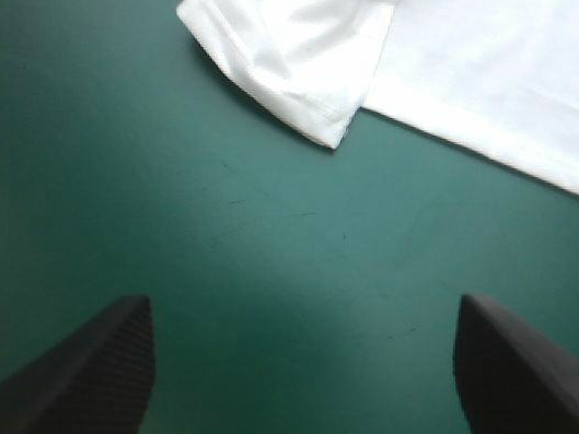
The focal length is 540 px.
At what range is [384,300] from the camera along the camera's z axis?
1.039ft

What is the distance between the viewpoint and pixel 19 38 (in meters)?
0.342

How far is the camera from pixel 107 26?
13.58 inches

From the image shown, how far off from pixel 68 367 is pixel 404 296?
25.2 cm

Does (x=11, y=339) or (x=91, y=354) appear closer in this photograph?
(x=91, y=354)

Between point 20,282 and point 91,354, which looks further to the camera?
point 20,282

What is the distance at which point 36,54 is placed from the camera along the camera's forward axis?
340 millimetres

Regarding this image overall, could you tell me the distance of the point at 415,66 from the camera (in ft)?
1.115

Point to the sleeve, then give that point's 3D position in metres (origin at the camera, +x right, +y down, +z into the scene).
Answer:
[286,54], at (-0.002, -0.097, 0.316)

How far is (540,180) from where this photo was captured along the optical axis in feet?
1.092

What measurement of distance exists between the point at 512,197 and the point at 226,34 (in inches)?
7.85

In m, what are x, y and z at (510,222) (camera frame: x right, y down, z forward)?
(0.134, 0.003, 0.328)

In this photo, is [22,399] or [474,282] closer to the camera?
[22,399]

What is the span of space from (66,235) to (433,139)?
22.8 centimetres

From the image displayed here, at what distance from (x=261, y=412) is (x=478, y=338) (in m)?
0.222

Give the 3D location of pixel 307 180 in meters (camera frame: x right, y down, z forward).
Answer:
(0.011, -0.022, 0.328)

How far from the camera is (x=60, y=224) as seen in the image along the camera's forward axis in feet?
1.050

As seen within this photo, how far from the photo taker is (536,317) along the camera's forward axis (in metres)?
0.318
